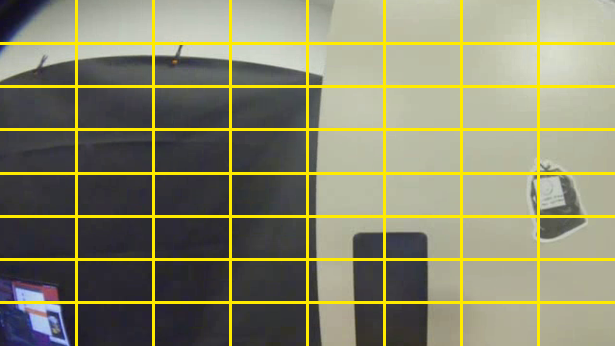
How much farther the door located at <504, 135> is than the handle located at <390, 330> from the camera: 5.7 cm.
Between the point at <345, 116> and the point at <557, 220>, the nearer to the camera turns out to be the point at <557, 220>.
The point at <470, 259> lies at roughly 14.9 cm from the camera.
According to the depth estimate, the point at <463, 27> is 19.0 cm from the camera.
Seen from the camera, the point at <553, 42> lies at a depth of 14.9 cm.
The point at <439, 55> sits 18.9 cm from the camera.
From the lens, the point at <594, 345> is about 8.6 cm away.
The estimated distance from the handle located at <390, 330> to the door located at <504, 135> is 14.2 cm.
